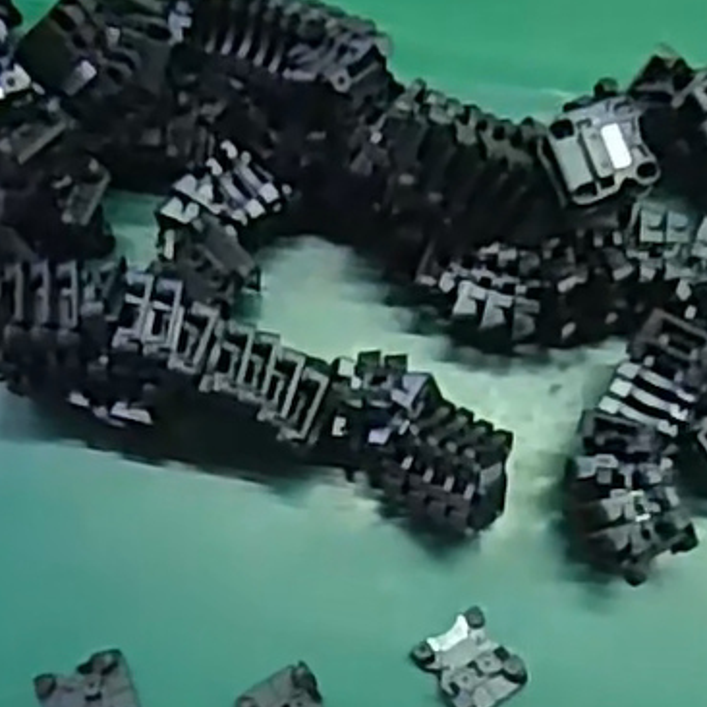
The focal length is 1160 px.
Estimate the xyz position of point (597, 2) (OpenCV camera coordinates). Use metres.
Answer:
(0.233, -0.331, 1.171)

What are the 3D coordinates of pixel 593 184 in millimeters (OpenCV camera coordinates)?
(57, -39, 283)

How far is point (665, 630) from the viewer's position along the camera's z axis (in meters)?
0.30

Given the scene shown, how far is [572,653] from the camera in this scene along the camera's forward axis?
0.30 m

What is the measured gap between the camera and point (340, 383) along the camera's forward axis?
0.29 m

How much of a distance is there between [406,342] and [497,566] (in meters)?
0.07

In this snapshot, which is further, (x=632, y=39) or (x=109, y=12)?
(x=632, y=39)

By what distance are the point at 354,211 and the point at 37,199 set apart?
0.08 metres

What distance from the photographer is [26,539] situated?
30.0cm

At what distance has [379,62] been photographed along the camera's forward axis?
291 millimetres

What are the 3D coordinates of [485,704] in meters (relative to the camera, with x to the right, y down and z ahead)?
(0.034, 0.088, 0.286)

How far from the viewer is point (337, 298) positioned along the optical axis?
1.081ft

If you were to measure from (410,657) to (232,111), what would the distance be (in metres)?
0.15

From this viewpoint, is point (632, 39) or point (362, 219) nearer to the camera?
point (362, 219)

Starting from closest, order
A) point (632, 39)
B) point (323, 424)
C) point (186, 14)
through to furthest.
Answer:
point (323, 424)
point (186, 14)
point (632, 39)

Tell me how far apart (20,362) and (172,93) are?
8.7 cm

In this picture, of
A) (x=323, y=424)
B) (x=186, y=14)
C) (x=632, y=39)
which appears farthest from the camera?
(x=632, y=39)

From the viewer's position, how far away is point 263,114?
1.034ft

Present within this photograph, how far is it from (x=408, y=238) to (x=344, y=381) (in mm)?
41

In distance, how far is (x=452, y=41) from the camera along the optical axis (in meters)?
1.18

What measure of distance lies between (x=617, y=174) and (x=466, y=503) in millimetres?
86

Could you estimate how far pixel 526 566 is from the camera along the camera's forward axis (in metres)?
0.31

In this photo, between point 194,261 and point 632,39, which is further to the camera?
point 632,39
